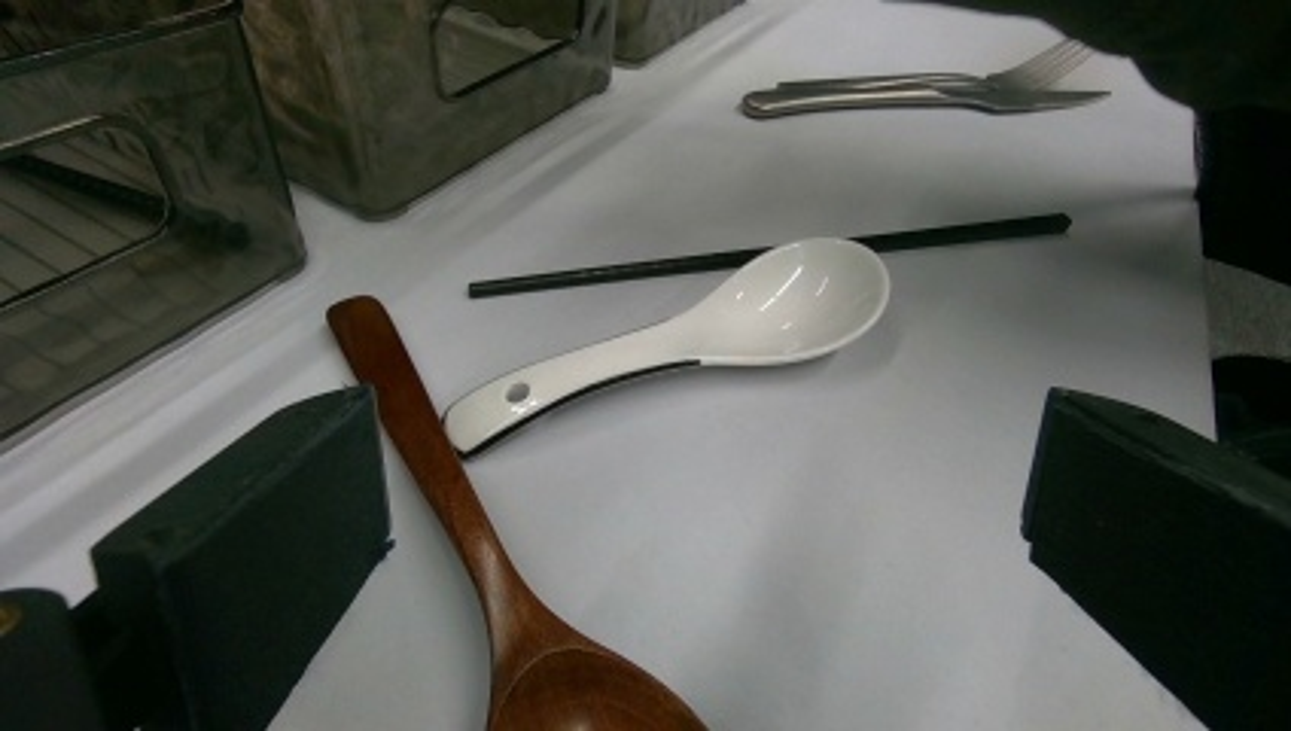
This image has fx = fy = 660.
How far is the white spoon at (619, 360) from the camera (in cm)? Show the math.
Real size ~ 13.3 cm
Edge pixels: (446, 419), (885, 272)
Apparent size = sqrt((885 - 446)**2 + (419 - 272)**2) = 463 px
Depth = focal length * real size / apparent size = 660 * 13.3 / 463 = 19.0 cm
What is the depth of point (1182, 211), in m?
0.293
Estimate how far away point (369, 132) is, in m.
0.203
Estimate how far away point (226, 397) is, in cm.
17.0
